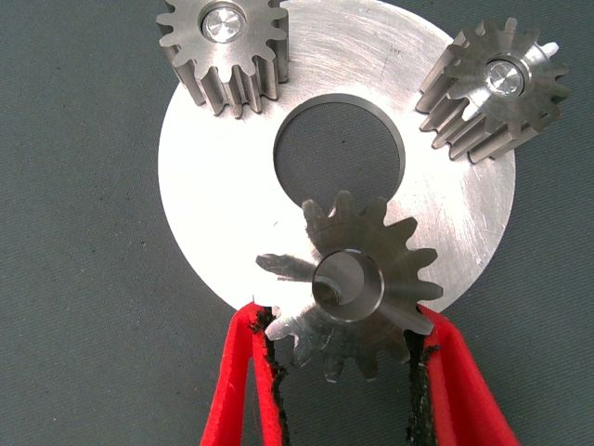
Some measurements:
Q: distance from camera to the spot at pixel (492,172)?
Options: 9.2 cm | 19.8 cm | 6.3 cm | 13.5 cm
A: 13.5 cm
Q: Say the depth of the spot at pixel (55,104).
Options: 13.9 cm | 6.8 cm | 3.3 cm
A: 13.9 cm
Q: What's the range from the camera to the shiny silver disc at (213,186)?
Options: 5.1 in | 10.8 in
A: 5.1 in
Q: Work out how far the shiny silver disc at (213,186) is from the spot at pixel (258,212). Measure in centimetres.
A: 1.9 cm
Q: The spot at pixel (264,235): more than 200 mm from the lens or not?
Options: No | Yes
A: No
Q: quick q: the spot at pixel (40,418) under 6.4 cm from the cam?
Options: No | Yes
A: No
